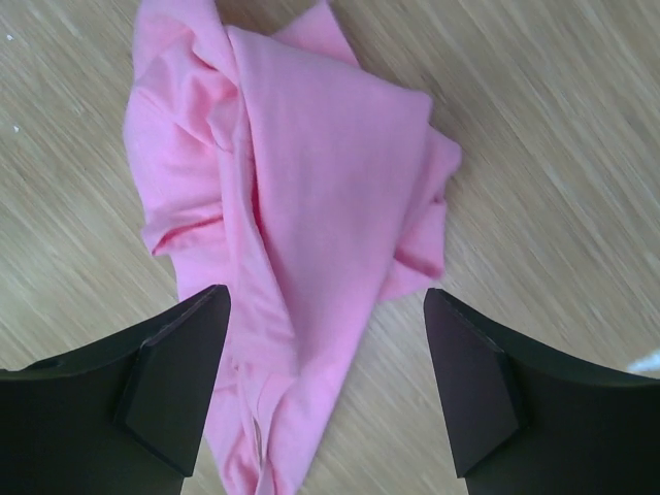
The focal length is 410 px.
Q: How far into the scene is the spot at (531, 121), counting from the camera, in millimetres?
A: 237 millimetres
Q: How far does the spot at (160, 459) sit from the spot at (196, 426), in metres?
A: 0.025 metres
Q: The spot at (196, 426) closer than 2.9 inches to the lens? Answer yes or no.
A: no
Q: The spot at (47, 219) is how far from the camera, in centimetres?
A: 30.3 centimetres
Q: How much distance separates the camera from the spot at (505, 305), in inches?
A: 10.5 inches
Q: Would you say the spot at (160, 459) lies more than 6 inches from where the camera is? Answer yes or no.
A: no
